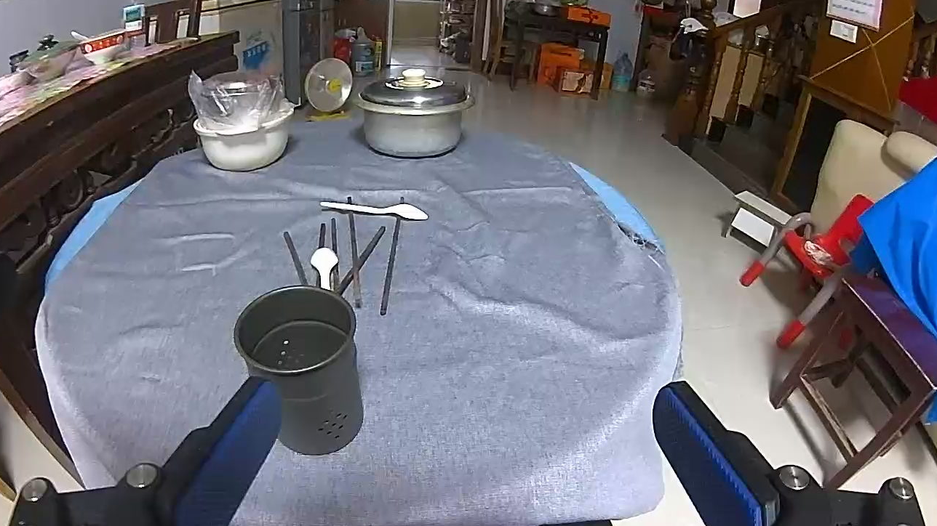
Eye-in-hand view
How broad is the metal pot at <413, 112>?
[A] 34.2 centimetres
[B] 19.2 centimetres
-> B
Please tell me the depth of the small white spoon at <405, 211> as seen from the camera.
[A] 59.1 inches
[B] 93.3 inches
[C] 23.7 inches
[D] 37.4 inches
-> C
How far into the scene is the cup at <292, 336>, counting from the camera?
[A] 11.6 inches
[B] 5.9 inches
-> A
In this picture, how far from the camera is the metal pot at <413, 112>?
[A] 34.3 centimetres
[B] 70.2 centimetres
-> B
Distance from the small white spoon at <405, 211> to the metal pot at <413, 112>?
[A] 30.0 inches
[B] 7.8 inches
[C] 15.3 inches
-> B
